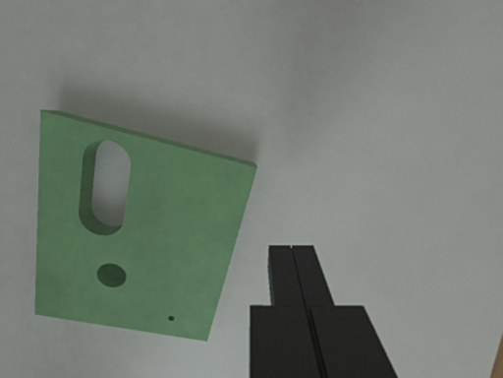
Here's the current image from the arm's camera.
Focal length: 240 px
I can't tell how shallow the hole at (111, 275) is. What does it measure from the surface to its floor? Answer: Approximately 1.2 centimetres
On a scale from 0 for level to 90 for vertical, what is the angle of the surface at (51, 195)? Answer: Approximately 0 degrees
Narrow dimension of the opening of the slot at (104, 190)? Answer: Approximately 3.0 centimetres
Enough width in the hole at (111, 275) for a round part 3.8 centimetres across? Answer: No
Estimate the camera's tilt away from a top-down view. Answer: Approximately 17 degrees
